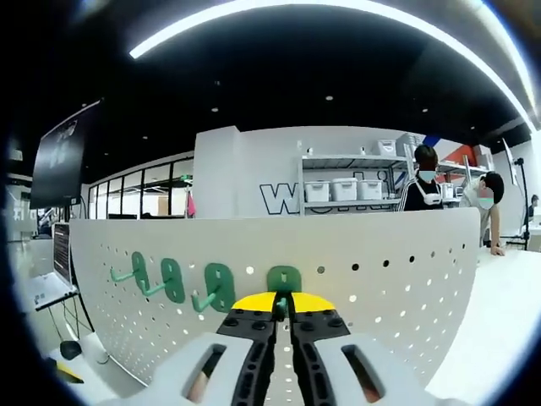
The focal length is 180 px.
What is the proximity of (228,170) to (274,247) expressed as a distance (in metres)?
2.65

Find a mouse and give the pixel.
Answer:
(72, 348)

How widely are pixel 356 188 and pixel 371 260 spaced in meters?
2.09

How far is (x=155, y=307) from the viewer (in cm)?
13.6

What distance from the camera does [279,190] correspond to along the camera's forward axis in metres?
2.60

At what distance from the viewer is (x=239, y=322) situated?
2.61 inches

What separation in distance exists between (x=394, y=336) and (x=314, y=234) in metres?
0.13

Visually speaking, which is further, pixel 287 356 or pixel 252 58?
pixel 252 58

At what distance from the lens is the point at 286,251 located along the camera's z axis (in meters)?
0.12

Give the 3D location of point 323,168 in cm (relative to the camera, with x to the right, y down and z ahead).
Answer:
(60.1, -54.5, 239.8)

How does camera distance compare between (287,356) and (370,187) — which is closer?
(287,356)

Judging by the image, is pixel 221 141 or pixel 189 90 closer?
pixel 189 90

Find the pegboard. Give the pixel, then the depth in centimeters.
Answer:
(389,280), 11.3 centimeters

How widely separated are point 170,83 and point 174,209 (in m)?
2.46

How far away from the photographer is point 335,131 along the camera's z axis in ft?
8.29

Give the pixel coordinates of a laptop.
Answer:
(51,276)

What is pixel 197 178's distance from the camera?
2615 millimetres

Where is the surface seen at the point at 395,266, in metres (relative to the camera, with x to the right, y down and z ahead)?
(0.090, 0.046, 0.113)

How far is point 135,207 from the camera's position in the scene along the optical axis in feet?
11.10

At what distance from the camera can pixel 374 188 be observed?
195.5cm
